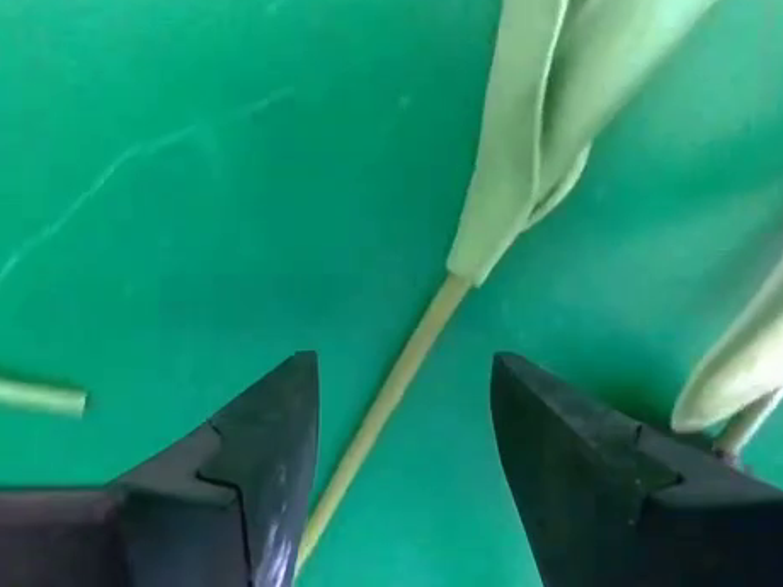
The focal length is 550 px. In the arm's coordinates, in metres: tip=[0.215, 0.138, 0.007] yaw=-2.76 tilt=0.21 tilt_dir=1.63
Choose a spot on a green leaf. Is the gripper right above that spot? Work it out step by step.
Green leaf: at (552, 92)
Going straight down, the gripper lands at: (409, 349)
Gap right in the picture ≈ 0.019 m
Gap up in the picture ≈ 0.054 m
Picture right, in the arm's axes = (cos(yaw), sin(yaw)) = (cos(-2.76), sin(-2.76)) = (-0.928, -0.372)
Picture up, in the arm's axes = (-sin(yaw), cos(yaw)) = (0.372, -0.928)
Move = gap right × picture right + gap up × picture up = 0.019 × (-0.928, -0.372) + 0.054 × (0.372, -0.928) = (0.002, -0.057) m
Goal = tip + move = (0.215, 0.138) + (0.002, -0.057) = (0.217, 0.081) m
Length of the move = √(0.002² + (-0.057)²) = 0.057 m
Lined up (within 0.02 m)? 0.057 ≥ 0.02, so no
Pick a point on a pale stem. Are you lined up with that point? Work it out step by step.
Pale stem: at (383, 407)
Going straight down, the gripper lands at: (409, 349)
Gap right in the picture ≈ -0.005 m
Gap up in the picture ≈ -0.017 m
Picture right, in the arm's axes = (cos(yaw), sin(yaw)) = (cos(-2.76), sin(-2.76)) = (-0.928, -0.372)
Picture up, in the arm's axes = (-sin(yaw), cos(yaw)) = (0.372, -0.928)
Move = gap right × picture right + gap up × picture up = -0.005 × (-0.928, -0.372) + (-0.017) × (0.372, -0.928) = (-0.002, 0.018) m
Goal = tip + move = (0.215, 0.138) + (-0.002, 0.018) = (0.213, 0.156) m
Length of the move = √((-0.002)² + 0.018²) = 0.018 m
Lined up (within 0.02 m)? 0.018 < 0.02, so yes
